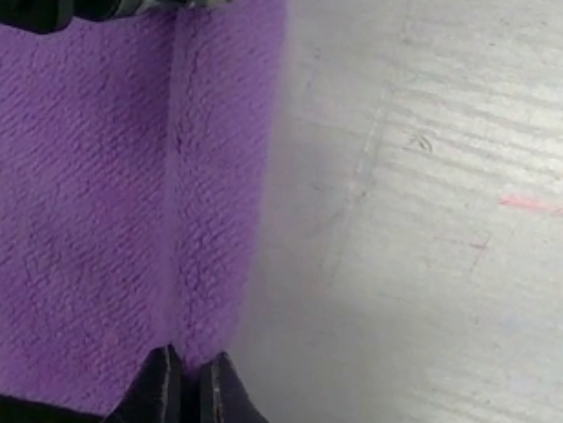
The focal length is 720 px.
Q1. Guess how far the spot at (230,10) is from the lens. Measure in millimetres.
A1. ~148 millimetres.

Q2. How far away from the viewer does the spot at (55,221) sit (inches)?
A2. ~6 inches.

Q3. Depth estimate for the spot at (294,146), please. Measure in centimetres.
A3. ~17 centimetres.

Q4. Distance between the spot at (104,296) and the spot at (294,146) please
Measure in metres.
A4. ~0.06 metres.

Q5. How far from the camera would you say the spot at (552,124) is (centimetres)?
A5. ~17 centimetres.

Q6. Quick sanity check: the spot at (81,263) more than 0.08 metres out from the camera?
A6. Yes.

